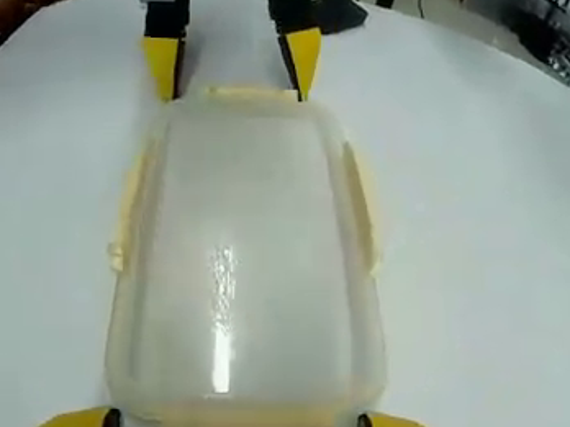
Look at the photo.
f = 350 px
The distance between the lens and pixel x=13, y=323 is 4.6 inches.
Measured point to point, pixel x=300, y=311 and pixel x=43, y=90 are 9.8 inches apart.
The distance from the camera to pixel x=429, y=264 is 6.7 inches.
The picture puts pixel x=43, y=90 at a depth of 8.3 inches.
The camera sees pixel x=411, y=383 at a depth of 5.3 inches.
